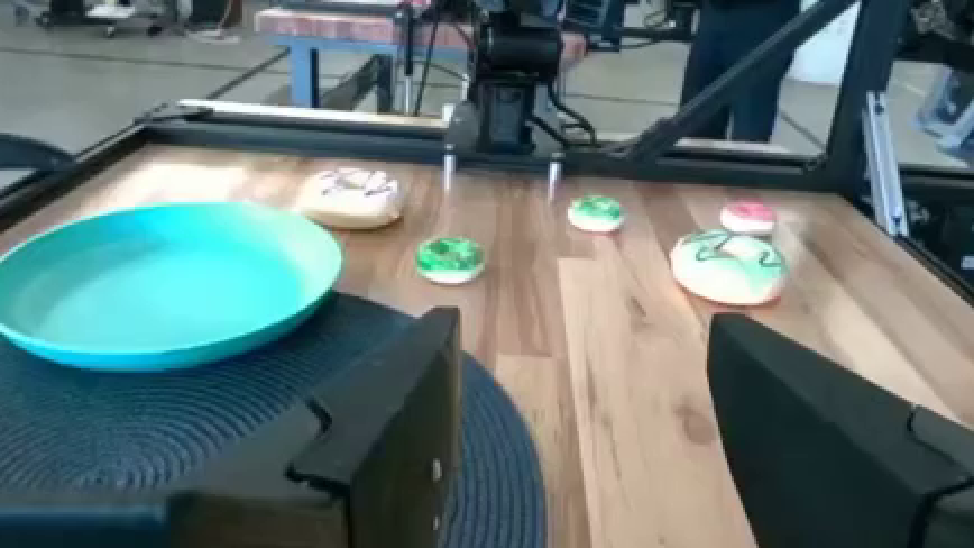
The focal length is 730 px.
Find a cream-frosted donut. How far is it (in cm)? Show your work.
Pixel: (732, 270)
Edges: (672, 252), (785, 283)
Size in pixels = sqrt((785 - 672)^2 + (283 - 252)^2) = 117 px
Real size: about 8.6 cm
Depth = focal length * real size / size in pixels = 730 * 8.6 / 117 = 53.7 cm
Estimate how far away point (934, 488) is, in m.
0.061
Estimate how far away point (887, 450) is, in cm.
6.7
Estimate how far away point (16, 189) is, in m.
0.577
